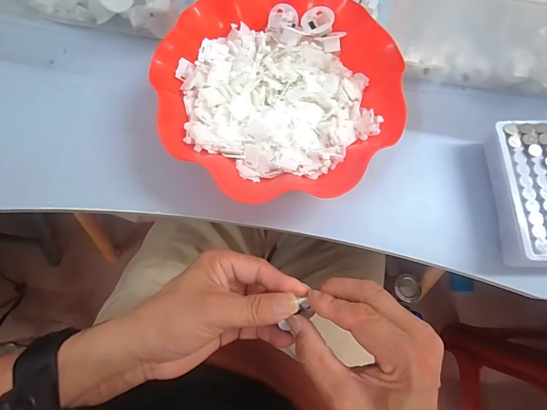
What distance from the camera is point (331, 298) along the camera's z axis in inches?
9.91

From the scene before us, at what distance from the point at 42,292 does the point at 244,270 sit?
0.92 metres

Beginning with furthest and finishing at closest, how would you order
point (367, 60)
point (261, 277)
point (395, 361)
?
1. point (367, 60)
2. point (261, 277)
3. point (395, 361)

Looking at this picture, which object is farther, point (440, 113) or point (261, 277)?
point (440, 113)

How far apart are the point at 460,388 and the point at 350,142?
835 millimetres

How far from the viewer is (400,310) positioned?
9.36 inches

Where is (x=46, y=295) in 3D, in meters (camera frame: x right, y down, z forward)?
(-0.613, 0.241, 0.947)

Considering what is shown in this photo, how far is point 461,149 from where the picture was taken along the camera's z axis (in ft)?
1.15

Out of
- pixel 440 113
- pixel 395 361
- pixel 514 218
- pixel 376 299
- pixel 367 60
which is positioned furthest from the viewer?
pixel 440 113

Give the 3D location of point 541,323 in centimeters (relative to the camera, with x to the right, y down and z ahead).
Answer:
(75.8, 33.3, 99.7)

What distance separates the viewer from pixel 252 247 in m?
0.49

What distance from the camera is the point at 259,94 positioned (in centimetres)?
32.2

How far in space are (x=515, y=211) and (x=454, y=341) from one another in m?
0.75

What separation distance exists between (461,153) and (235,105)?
0.23 m

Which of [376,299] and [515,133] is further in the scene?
[515,133]

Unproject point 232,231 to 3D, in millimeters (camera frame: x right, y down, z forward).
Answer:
(-56, 35, 470)

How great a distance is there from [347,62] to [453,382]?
0.88m

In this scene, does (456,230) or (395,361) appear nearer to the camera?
(395,361)

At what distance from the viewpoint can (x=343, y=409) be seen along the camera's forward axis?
22.7 centimetres

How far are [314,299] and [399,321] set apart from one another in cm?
5.8

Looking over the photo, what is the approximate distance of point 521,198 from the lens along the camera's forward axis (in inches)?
11.95

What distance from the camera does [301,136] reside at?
12.28 inches

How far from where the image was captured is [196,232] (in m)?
0.46
